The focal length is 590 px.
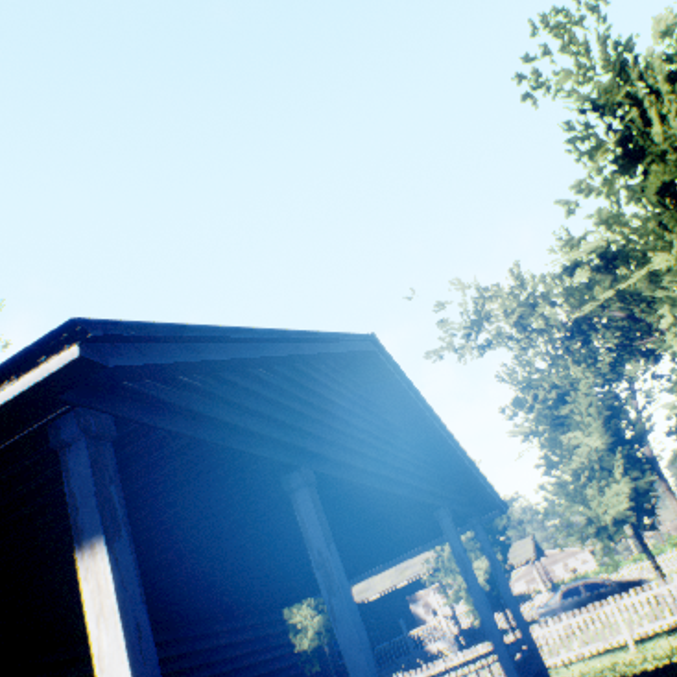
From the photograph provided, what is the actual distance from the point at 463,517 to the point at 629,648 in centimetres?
869

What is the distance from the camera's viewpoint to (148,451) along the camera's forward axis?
413cm

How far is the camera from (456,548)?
30.8ft

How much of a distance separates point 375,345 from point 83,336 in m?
6.12

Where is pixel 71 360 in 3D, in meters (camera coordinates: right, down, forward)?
(-1.20, 0.12, 2.80)

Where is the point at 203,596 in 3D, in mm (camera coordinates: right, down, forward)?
(-2003, 3926, 8842)

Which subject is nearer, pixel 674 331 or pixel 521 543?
pixel 674 331

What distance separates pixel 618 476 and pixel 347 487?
13063mm

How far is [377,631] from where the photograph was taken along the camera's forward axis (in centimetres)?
3360

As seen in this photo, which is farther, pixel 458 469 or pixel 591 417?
pixel 591 417

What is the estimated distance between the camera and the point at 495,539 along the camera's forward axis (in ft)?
64.4

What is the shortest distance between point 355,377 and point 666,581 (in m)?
12.7

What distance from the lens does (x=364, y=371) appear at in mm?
8973

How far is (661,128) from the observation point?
4.80 metres

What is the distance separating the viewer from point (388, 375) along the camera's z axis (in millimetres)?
8924

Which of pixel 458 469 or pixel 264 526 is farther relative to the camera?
pixel 458 469

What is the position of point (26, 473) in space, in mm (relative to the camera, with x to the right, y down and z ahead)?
(-1912, 858, 3812)

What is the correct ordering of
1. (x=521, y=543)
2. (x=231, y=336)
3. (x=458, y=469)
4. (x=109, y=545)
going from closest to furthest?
(x=109, y=545) → (x=231, y=336) → (x=458, y=469) → (x=521, y=543)

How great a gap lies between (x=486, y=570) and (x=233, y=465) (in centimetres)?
1690

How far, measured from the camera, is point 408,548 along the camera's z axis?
40.2 ft

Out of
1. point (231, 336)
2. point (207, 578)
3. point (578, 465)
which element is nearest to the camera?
point (231, 336)

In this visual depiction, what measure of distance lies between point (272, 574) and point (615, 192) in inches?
293

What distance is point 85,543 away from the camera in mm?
3081
